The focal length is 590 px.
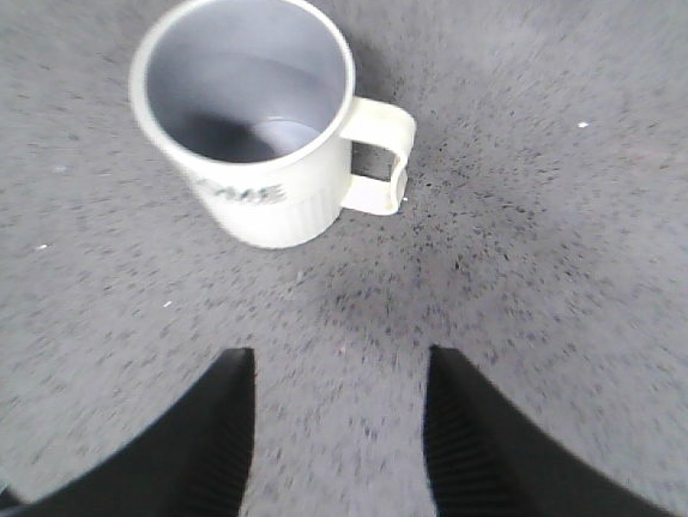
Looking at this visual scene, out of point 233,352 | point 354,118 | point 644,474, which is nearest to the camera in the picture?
point 233,352

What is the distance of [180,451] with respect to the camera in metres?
0.08

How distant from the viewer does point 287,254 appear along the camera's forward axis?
310 millimetres

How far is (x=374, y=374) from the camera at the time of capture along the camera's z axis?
0.29 m

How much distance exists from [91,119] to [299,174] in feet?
0.55

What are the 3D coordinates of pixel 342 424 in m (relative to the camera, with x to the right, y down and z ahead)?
(-0.001, 0.079, 0.284)

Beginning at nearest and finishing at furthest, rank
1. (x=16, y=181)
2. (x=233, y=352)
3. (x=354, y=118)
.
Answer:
(x=233, y=352) < (x=354, y=118) < (x=16, y=181)

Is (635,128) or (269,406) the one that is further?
(635,128)

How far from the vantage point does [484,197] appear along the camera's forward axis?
32.0 centimetres

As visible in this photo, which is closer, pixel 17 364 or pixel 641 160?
pixel 17 364

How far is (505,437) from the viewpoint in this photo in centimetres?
8.2

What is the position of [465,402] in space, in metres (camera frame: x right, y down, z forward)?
(0.019, 0.022, 0.092)

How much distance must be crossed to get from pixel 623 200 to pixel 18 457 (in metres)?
0.33

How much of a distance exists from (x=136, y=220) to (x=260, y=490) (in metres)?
0.15

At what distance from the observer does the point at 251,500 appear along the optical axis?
0.901ft

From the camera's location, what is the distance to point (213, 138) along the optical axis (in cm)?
29.7

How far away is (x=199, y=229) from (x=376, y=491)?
0.16 metres

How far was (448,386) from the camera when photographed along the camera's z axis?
0.318 ft

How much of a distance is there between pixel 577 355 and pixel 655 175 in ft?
0.36

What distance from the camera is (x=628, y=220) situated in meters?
0.32

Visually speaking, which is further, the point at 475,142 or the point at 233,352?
the point at 475,142

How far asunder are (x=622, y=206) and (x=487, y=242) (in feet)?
0.25

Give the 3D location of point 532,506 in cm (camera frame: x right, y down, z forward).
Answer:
(2.1, 2.7, 6.6)
